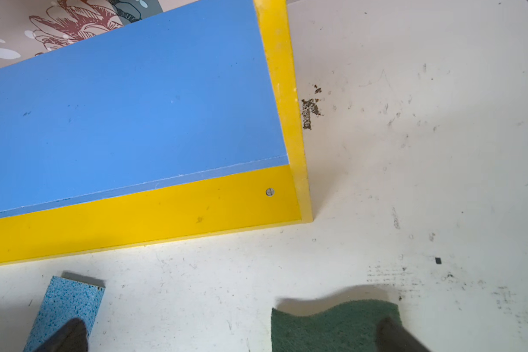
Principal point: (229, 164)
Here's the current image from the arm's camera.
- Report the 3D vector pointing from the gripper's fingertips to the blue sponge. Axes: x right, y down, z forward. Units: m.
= [-0.191, 0.101, 0.259]
